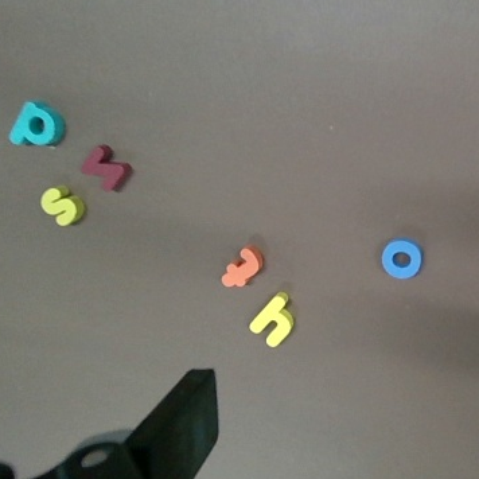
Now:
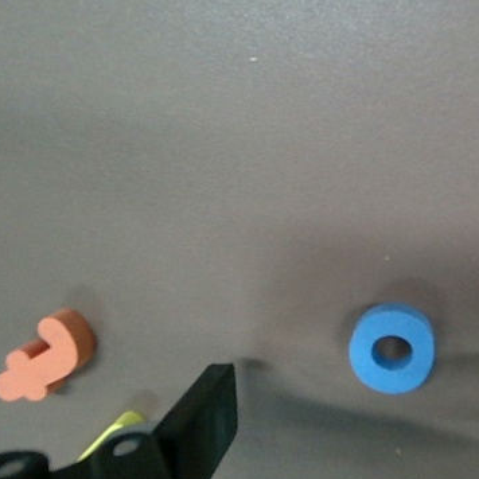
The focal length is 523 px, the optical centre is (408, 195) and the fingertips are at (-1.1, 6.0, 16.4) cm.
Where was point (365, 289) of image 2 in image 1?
[387, 232]
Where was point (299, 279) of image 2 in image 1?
[357, 227]
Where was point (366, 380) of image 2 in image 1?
[390, 273]
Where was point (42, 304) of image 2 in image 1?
[240, 241]
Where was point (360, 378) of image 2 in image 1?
[388, 272]
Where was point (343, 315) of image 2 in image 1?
[378, 244]
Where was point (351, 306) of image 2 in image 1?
[382, 240]
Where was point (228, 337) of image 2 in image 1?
[325, 255]
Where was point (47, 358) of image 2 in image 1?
[245, 267]
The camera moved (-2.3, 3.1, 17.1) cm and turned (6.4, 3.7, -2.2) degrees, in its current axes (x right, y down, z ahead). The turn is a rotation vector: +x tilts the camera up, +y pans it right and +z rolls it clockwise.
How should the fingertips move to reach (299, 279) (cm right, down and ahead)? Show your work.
Same point in image 1: (357, 227)
Lens distortion: small
Without the rotation = (357, 227) rotated by (-6.4, -3.7, 2.2) degrees = (319, 284)
Parallax in x = 319 − 299 = 20 px
Pixels from centre = 319 − 408 = -89 px
Depth = (focal length × move right − pixels from centre × move ahead) / parallax = (523 × (-2.3) − (-89) × 17.1) / 20 = (-1202.9 − (-1521.9)) / 20 = 319 / 20 = 15.9 cm
Right of the camera = (x − centre x) × depth / focal length = (299 − 408) × 15.9 / 523 = -3.3 cm
Down from the camera = (y − centre y) × depth / focal length = (279 − 195) × 15.9 / 523 = 2.6 cm
Offset = (right, down, depth) − fingertips = (-3.3, 2.6, 15.9) − (-1.1, 6.0, 16.4) = (-2.2, -3.4, -0.5) cm
Between the fingers? no
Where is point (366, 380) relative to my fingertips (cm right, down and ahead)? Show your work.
Same point in image 1: (390, 273)
Lens distortion: small
Without the rotation = (390, 273) rotated by (-6.4, -3.7, 2.2) degrees = (351, 333)
Parallax in y = 333 − 380 = -47 px
Pixels from centre = 333 − 195 = 138 px
Depth = (focal length × move down − pixels from centre × move ahead) / parallax = (523 × 3.1 − 138 × 17.1) / (-47) = (1621.3 − 2359.8) / (-47) = -738.5 / (-47) = 15.7 cm
Right of the camera = (x − centre x) × depth / focal length = (366 − 408) × 15.7 / 523 = -1.3 cm
Down from the camera = (y − centre y) × depth / focal length = (380 − 195) × 15.7 / 523 = 5.6 cm
Offset = (right, down, depth) − fingertips = (-1.3, 5.6, 15.7) − (-1.1, 6.0, 16.4) = (-0.2, -0.4, -0.7) cm
Between the fingers? yes
